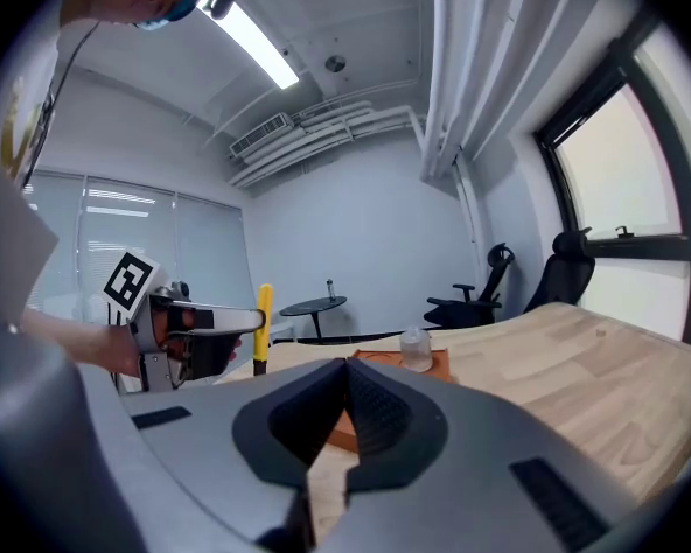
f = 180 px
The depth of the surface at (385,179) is 2.06 m.
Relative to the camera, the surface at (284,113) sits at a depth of 1.56 m.
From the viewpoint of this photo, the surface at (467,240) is 1.85 m away.
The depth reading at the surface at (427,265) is 2.02 m.
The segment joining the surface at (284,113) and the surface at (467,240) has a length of 2.67 m.
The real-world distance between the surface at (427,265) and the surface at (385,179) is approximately 1.22 m.
